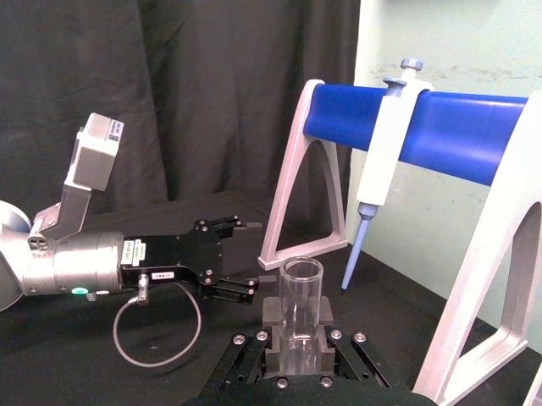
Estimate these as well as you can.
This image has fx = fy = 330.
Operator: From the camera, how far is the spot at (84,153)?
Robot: roughly 22.5 cm
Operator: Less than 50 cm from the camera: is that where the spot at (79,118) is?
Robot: no
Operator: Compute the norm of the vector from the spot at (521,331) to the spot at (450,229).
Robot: roughly 43.6 cm
